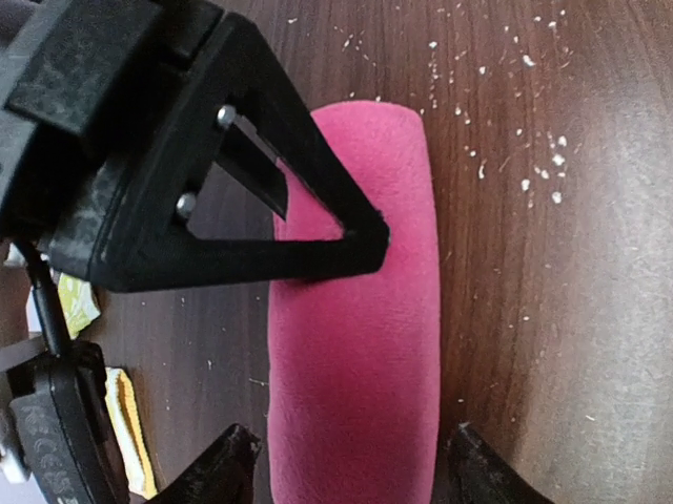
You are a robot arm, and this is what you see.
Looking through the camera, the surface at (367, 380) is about 10.6 centimeters away.
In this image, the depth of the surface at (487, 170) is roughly 12.9 centimeters.
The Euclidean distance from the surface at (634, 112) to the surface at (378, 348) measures 13.4 centimeters.
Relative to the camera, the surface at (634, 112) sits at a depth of 9.8 centimeters.
